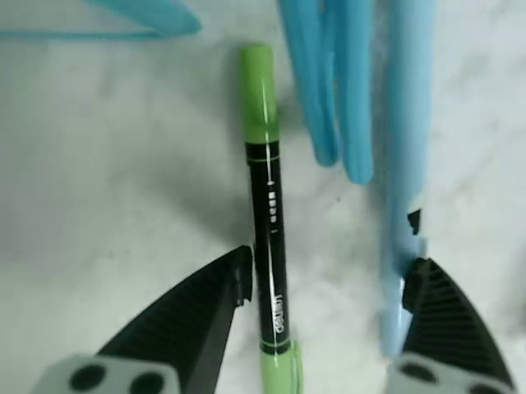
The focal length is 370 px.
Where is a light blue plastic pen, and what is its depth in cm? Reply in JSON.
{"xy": [412, 16], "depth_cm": 10.9}
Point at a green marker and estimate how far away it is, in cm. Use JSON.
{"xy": [280, 353], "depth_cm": 14.9}
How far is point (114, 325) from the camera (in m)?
0.159
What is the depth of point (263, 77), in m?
0.114
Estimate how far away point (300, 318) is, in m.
0.159
